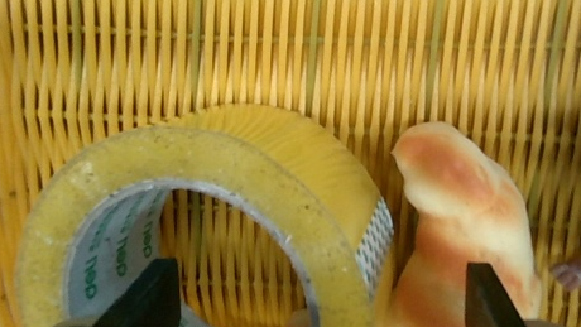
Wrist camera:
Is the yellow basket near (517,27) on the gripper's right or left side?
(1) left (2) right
(2) right
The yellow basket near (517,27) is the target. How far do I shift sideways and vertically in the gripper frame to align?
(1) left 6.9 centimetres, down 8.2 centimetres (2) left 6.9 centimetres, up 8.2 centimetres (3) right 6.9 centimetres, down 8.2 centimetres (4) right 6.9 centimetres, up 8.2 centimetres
(4) right 6.9 centimetres, up 8.2 centimetres
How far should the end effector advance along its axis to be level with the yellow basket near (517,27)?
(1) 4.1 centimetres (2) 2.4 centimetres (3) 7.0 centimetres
(2) 2.4 centimetres
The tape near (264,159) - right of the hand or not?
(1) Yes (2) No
(2) No
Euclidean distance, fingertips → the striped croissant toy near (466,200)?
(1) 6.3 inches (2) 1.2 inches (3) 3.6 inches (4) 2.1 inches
(4) 2.1 inches
